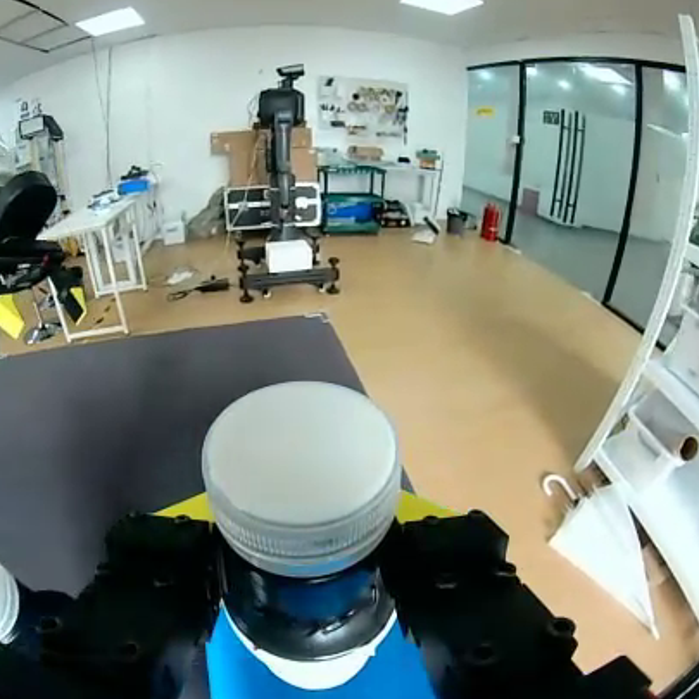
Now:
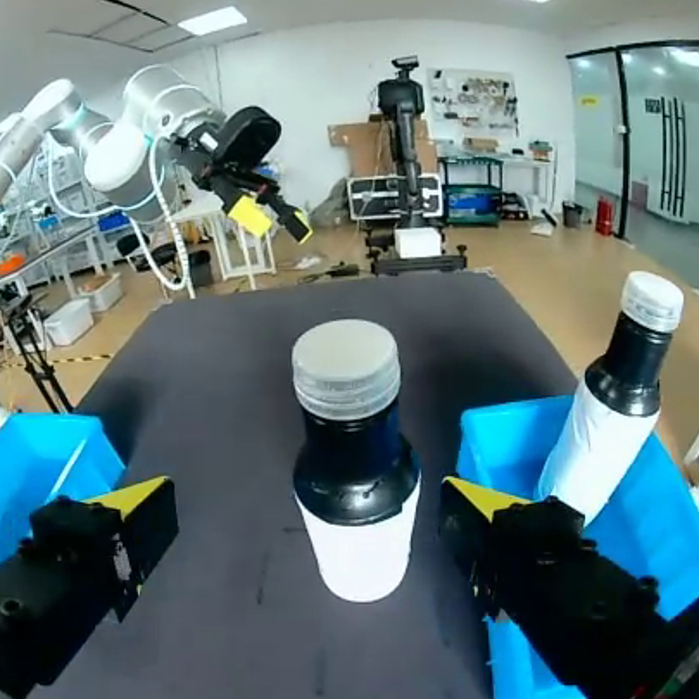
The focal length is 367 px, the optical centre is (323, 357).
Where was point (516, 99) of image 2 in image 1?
[408, 108]
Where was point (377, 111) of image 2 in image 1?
[257, 120]
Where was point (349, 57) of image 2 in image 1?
[238, 62]
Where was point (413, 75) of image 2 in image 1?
[298, 83]
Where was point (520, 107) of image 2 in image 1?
[410, 116]
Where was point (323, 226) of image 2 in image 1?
[198, 237]
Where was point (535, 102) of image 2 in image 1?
[427, 112]
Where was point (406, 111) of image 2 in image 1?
[283, 121]
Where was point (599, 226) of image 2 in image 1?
[484, 232]
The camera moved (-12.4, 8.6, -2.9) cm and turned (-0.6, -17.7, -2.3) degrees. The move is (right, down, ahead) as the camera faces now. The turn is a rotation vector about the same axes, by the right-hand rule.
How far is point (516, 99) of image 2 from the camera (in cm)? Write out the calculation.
Match in image 1: (408, 108)
Lens distortion: too large to triangulate
Depth ≈ 309.6 cm
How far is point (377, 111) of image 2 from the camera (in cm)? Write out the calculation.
Match in image 1: (257, 120)
Lens distortion: too large to triangulate
Depth ≈ 339.3 cm
